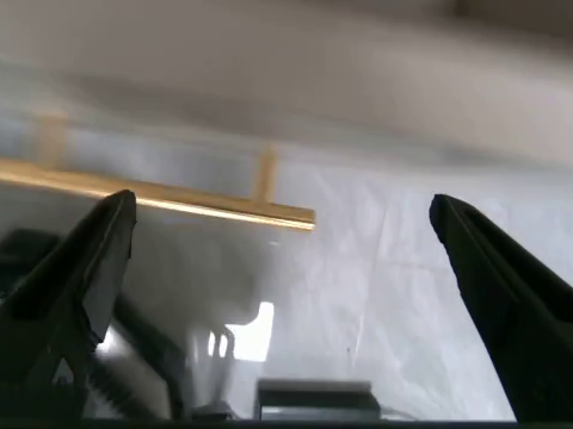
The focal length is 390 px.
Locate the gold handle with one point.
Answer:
[141, 196]

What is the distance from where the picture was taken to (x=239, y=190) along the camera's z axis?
24.1 centimetres

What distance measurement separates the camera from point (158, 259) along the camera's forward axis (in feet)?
0.77

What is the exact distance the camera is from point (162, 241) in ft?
0.76

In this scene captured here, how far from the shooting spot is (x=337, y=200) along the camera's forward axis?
0.24 m

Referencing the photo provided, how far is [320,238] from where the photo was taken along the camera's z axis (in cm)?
25.0

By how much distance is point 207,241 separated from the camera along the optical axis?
9.38 inches
